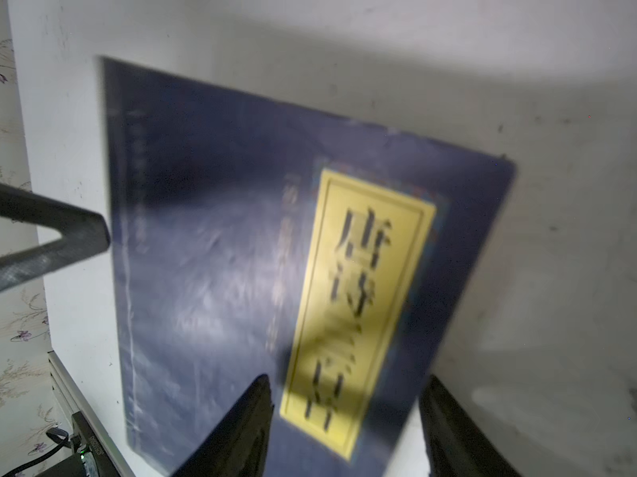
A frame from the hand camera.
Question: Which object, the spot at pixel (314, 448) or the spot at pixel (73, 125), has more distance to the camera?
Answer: The spot at pixel (73, 125) is the more distant one.

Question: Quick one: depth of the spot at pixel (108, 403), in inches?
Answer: Approximately 14.4 inches.

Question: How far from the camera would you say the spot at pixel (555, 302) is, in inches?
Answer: Looks like 2.7 inches.

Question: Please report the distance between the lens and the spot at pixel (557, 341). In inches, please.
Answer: Roughly 2.7 inches.

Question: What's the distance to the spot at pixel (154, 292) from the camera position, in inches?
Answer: Around 5.0 inches.

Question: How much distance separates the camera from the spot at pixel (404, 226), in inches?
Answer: I'd say 3.1 inches.

